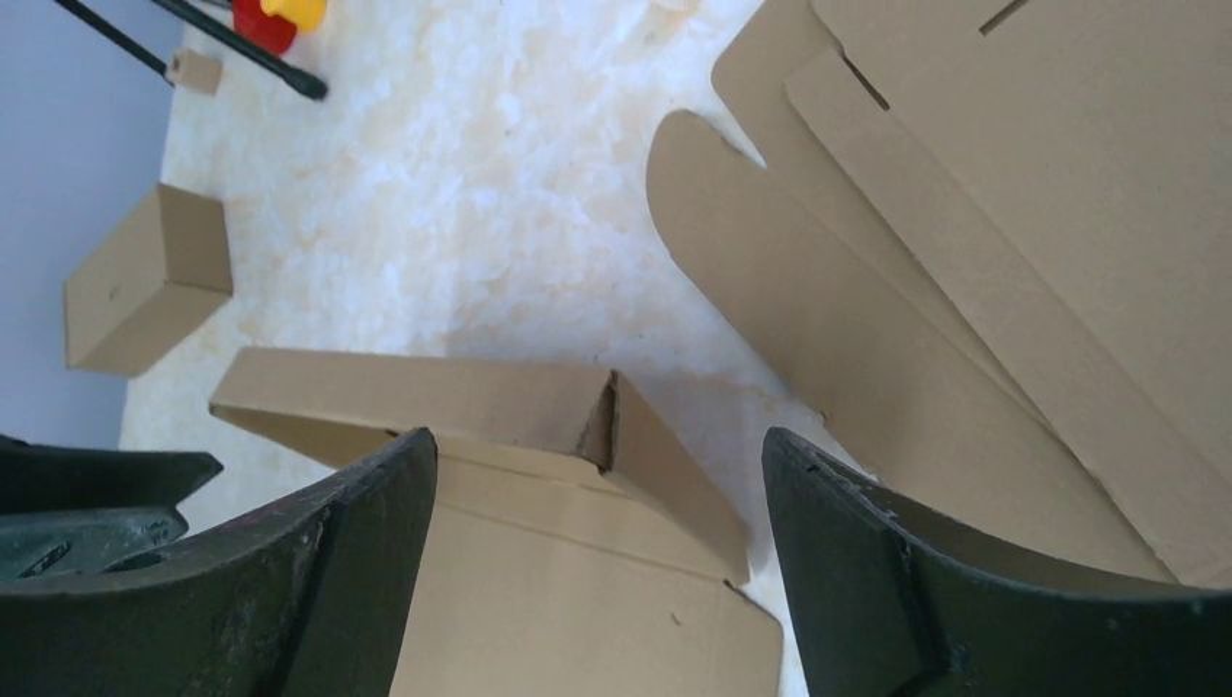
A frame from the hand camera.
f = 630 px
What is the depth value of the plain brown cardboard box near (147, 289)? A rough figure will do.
The camera is 19 inches from the plain brown cardboard box near (147, 289).
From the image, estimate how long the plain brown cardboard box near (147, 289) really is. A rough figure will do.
Best guess, 8 inches.
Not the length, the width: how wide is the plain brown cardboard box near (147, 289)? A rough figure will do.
Roughly 4 inches.
